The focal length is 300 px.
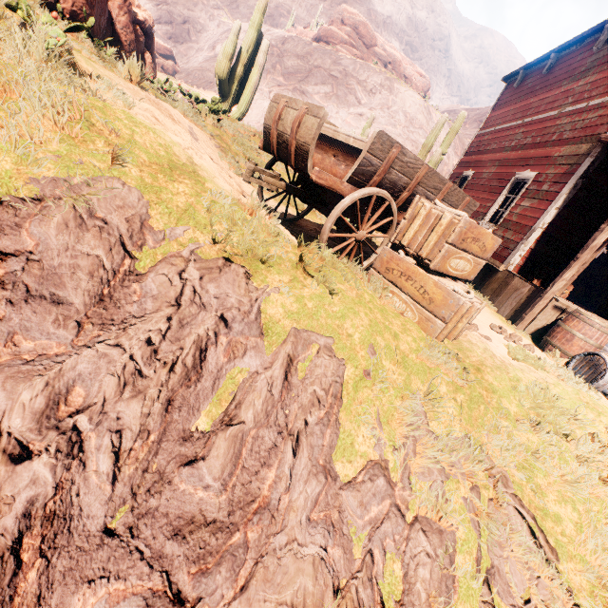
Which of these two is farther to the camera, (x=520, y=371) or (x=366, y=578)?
(x=520, y=371)

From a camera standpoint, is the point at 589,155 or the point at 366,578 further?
the point at 589,155

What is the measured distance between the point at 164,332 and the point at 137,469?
0.66 meters

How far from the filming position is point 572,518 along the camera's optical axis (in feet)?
7.44

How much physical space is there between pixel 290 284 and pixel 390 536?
5.54ft

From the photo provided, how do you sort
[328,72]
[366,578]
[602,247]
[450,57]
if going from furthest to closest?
[450,57]
[328,72]
[602,247]
[366,578]

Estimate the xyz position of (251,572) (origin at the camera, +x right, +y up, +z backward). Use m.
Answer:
(-0.25, -1.29, -1.46)

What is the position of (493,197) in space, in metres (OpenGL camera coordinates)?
(5.89, 3.32, -9.45)

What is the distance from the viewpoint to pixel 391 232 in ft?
13.2

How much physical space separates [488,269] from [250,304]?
830 centimetres

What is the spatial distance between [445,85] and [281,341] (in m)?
93.1

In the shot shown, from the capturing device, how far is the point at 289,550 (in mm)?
1553

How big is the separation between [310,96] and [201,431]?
128 ft

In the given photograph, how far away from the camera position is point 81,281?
5.10 feet

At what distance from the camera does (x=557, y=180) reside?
7117mm

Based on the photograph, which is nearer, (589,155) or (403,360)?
(403,360)

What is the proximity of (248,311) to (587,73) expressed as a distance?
37.2 ft

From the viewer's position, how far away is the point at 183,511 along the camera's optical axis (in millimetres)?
1444

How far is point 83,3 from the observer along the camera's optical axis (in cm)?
631

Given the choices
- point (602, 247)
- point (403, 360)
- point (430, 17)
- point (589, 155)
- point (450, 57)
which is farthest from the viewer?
point (450, 57)

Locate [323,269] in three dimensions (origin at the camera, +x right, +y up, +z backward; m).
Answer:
(0.17, 0.30, -2.61)

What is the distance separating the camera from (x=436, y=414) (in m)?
2.30

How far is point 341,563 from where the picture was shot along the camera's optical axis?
1.61 metres
